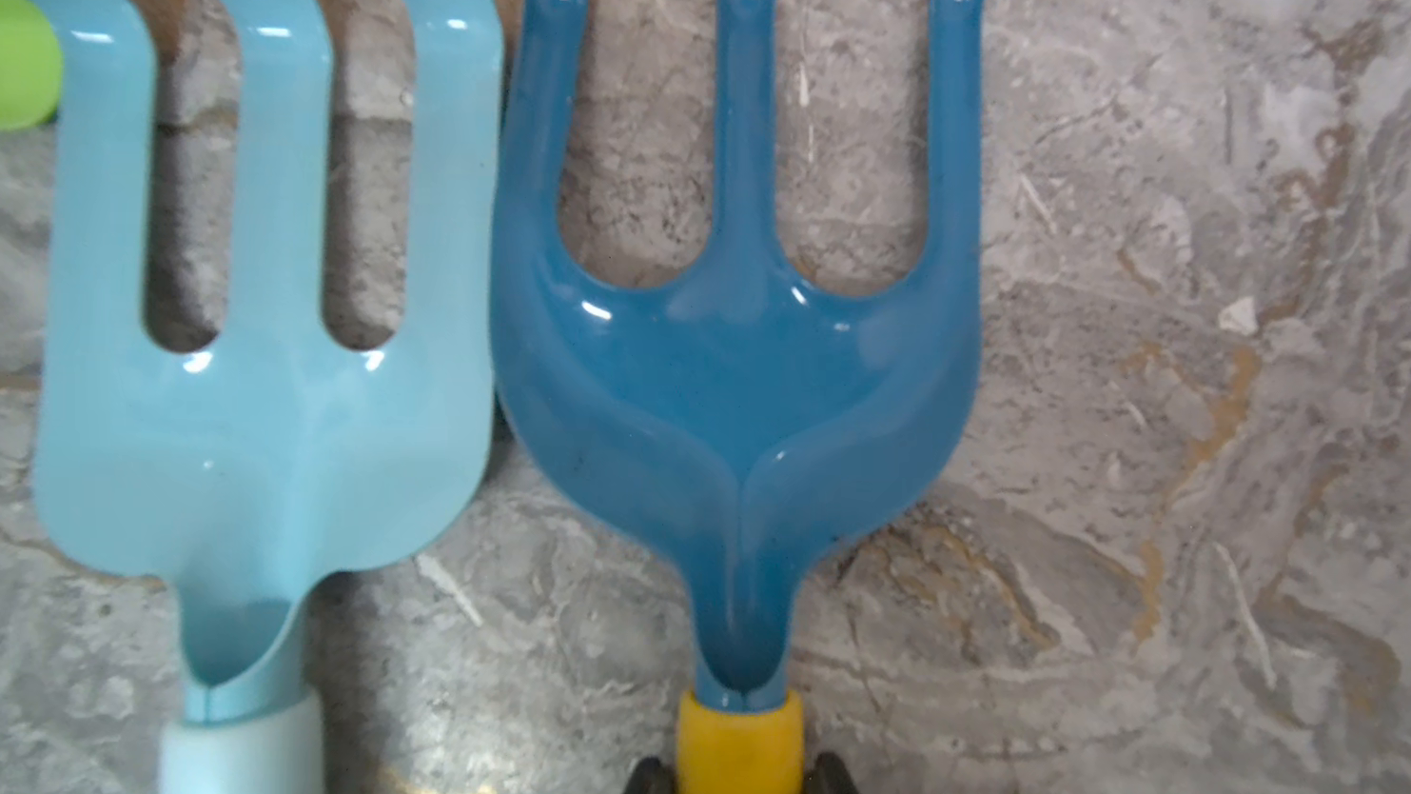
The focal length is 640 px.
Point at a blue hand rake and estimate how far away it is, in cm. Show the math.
Location: (244, 468)
Endpoints: (36, 455), (488, 349)
Size in the image = √((488 − 36)² + (455 − 349)²) = 464 px
True size ≈ 6.7 cm
Depth = focal length × true size / size in the image = 640 × 6.7 / 464 = 9.2 cm
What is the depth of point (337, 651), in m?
0.101
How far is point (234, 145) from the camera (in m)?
0.101
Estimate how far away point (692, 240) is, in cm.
10.2
